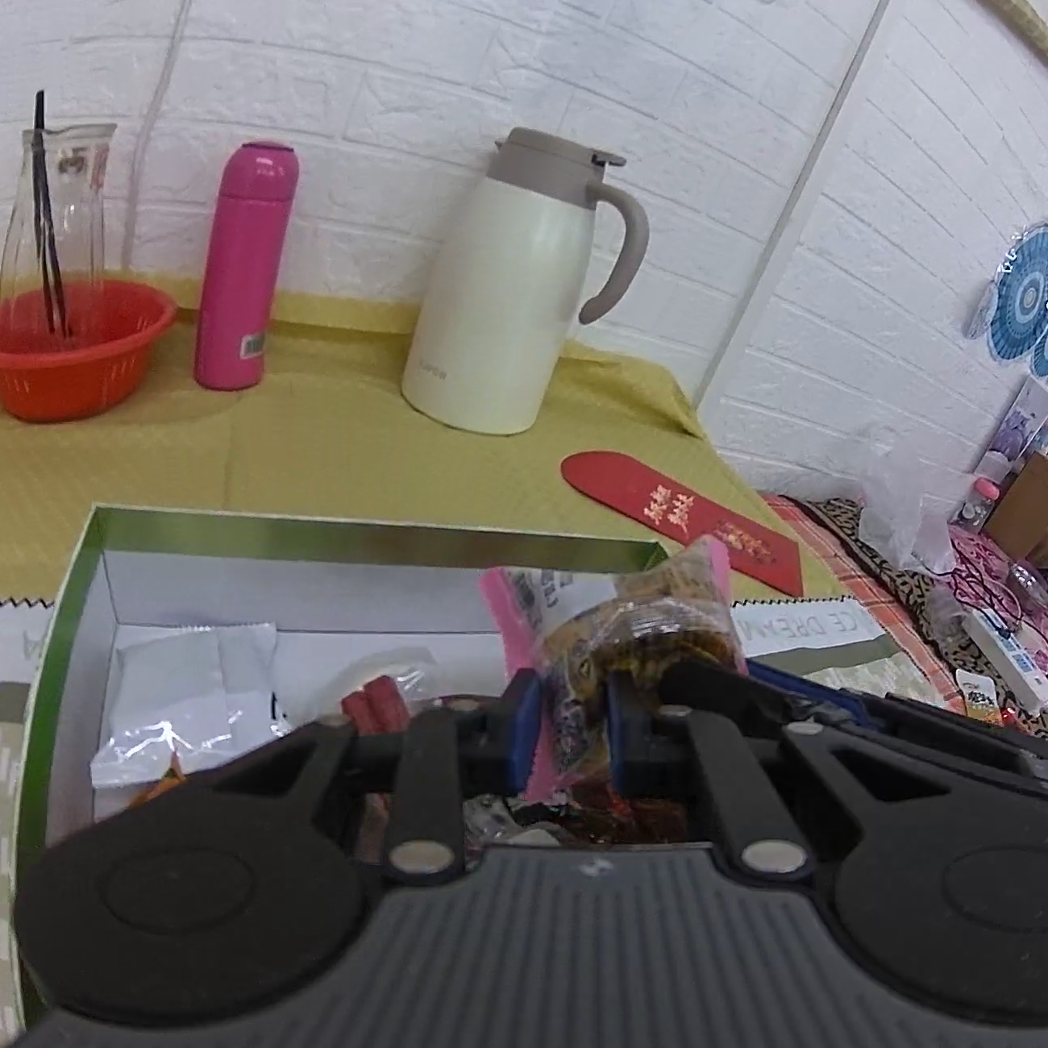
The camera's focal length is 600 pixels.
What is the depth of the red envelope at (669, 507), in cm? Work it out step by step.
True span ≈ 22.7 cm
Endpoints: (568, 456), (802, 575)
Span in the image = √((802 − 568)² + (575 − 456)²) = 263 px
Distance from the camera = focal length × true span / span in the image = 600 × 22.7 / 263 = 51.8 cm
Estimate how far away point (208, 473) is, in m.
0.316
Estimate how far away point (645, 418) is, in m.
0.666
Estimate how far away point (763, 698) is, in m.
0.134
